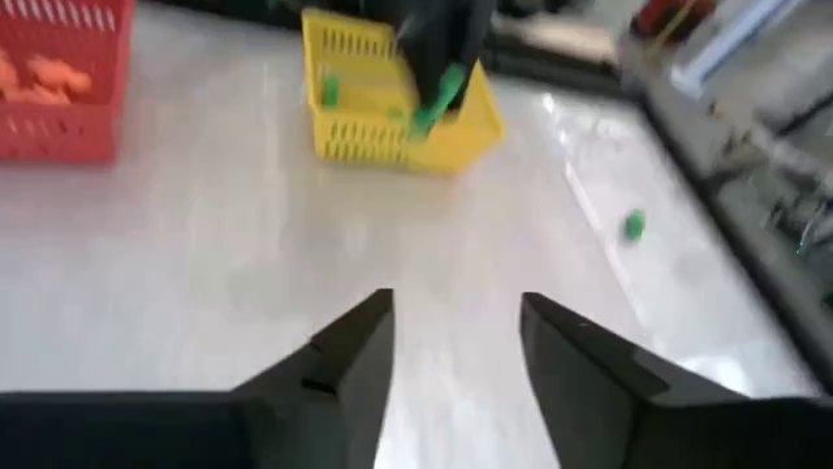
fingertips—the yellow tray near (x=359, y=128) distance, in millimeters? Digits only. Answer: 229
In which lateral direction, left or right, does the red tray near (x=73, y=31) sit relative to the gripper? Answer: left
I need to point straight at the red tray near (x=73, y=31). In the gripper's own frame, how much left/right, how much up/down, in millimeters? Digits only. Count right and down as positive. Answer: (-256, -88)
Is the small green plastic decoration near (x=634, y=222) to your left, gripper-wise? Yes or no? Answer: No.
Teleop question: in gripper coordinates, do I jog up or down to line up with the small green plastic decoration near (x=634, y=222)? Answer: down
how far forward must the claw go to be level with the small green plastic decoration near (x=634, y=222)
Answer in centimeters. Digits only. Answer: 33
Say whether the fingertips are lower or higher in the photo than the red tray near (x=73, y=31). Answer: Lower.
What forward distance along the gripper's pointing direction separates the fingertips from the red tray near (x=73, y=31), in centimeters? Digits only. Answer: 23
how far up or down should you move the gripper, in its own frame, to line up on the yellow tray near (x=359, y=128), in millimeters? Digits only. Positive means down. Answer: -22
